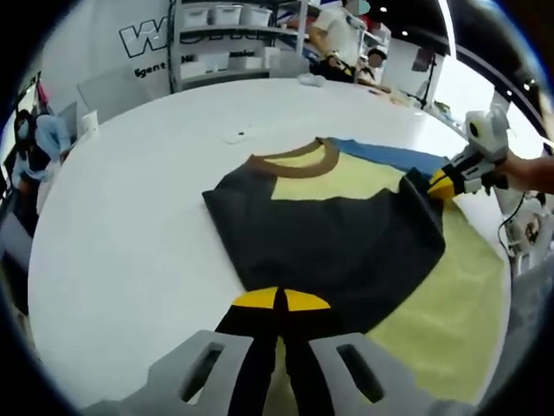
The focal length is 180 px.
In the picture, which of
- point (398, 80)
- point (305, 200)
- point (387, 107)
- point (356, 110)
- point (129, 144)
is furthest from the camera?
point (398, 80)

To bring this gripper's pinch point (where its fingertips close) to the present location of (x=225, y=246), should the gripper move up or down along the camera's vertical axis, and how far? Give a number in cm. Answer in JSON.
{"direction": "up", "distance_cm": 1.9}

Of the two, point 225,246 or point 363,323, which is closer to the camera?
point 363,323

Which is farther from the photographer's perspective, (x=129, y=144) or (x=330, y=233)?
(x=129, y=144)

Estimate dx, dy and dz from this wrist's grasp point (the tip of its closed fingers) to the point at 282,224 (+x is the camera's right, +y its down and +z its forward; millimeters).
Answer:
(5, -36, 35)

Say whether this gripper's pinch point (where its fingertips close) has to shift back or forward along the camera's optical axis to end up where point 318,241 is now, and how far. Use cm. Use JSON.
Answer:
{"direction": "forward", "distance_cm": 2.4}

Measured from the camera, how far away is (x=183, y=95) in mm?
523

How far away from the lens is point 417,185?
21.0 cm

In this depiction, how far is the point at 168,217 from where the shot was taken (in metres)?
0.16

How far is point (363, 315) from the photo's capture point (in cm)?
10.7

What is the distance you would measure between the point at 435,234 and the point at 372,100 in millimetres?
865

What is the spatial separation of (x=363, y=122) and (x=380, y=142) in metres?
0.12

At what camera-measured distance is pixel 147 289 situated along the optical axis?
10.9 centimetres

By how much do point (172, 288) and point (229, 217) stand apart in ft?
0.25

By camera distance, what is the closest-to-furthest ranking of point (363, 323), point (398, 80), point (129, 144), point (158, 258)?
point (363, 323) → point (158, 258) → point (129, 144) → point (398, 80)

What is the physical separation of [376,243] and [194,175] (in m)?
0.21

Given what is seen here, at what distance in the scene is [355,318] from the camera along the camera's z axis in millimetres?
105

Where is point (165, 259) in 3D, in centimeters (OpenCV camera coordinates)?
(-9.7, 4.4, 13.0)

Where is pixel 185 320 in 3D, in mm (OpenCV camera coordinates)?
(-68, 81, 100)

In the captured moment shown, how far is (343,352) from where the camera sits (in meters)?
0.05

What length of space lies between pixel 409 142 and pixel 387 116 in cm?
23.3

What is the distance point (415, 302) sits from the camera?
115 millimetres

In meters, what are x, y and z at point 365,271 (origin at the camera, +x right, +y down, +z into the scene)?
(0.069, 0.052, 0.131)

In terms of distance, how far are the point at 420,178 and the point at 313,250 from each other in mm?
223

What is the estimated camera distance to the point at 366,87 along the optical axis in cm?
121.8

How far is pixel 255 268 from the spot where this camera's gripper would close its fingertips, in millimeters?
17

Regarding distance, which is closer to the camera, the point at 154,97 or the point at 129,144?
the point at 129,144
